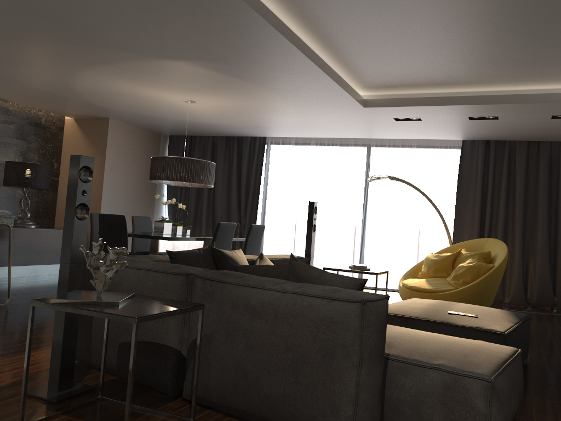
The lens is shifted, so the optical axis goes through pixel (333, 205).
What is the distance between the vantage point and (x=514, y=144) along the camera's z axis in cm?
747

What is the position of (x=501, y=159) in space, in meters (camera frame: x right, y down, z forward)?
(2.61, -0.71, 7.49)

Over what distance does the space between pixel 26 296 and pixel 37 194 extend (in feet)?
9.71

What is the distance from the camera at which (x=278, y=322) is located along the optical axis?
88.1 inches

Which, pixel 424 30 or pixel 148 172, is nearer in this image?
pixel 424 30

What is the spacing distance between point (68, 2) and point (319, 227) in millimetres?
5577

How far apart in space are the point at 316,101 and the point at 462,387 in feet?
14.2

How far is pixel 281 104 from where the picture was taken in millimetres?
6127

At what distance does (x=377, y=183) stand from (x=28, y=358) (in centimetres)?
664

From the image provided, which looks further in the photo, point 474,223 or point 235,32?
point 474,223

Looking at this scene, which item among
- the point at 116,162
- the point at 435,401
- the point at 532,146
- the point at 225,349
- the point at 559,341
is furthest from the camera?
the point at 116,162

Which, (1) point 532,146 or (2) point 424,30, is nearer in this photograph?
(2) point 424,30

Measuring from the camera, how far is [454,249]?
6.51 m

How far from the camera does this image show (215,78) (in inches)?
205

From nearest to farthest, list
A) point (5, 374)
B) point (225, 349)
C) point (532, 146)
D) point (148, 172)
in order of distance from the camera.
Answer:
point (225, 349), point (5, 374), point (532, 146), point (148, 172)

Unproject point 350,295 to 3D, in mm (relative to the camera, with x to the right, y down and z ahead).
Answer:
(74, 399, 2136)

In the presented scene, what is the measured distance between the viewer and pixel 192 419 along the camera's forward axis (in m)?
2.30

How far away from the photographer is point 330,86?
518 centimetres

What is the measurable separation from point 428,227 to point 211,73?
4452 millimetres

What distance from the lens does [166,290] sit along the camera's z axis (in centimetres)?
266

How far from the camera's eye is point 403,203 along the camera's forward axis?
8.15m

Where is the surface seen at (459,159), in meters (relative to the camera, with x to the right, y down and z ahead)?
(1.99, -0.73, 7.58)

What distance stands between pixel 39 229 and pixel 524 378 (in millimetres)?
6680
